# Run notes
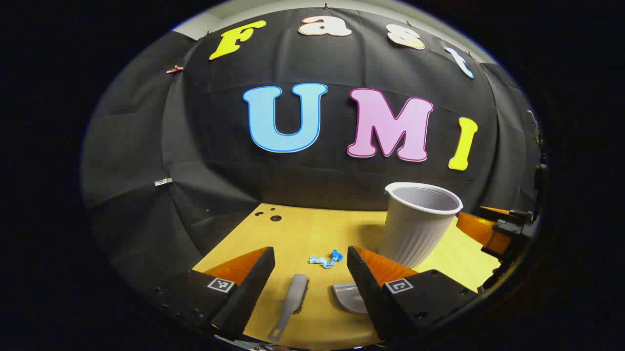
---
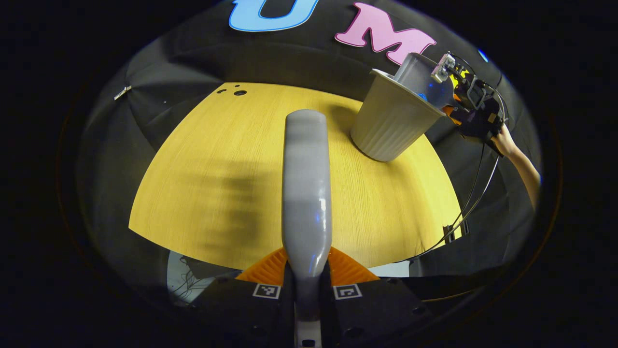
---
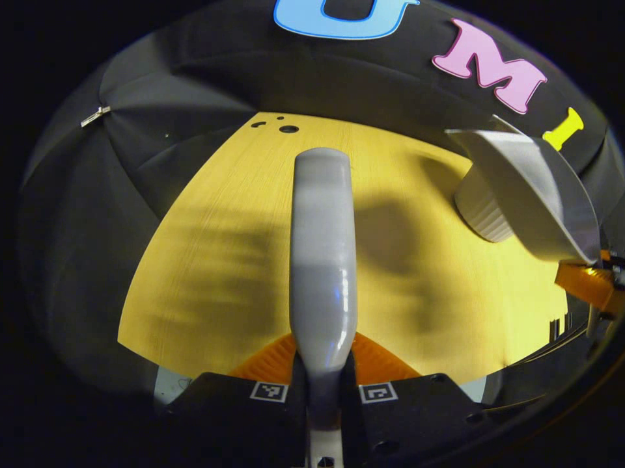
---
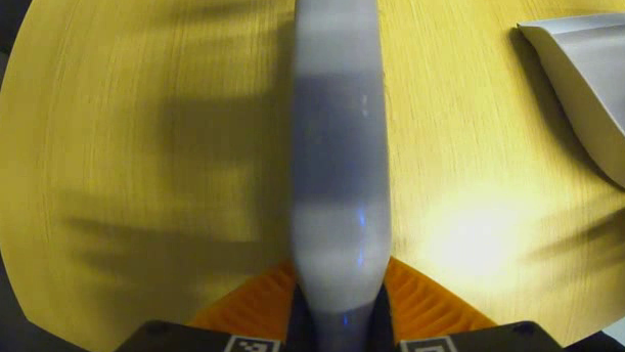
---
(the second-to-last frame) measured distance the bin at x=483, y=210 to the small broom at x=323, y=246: 404 mm
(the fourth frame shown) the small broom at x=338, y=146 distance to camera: 117 mm
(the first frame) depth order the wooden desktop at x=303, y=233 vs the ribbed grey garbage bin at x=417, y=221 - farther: the wooden desktop
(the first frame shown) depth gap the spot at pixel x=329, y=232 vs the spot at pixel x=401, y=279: 489 mm
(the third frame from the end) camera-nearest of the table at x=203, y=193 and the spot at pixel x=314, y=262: the spot at pixel x=314, y=262
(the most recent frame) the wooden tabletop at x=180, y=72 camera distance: 175 mm
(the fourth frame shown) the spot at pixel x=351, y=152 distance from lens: 116 mm
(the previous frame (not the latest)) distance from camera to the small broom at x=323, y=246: 112 mm
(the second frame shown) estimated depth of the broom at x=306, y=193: 115 mm
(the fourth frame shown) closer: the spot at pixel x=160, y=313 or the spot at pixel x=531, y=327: the spot at pixel x=531, y=327
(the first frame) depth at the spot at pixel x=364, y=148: 586 mm
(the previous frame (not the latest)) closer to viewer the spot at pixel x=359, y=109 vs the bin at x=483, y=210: the bin at x=483, y=210
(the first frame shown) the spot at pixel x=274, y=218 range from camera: 661 mm
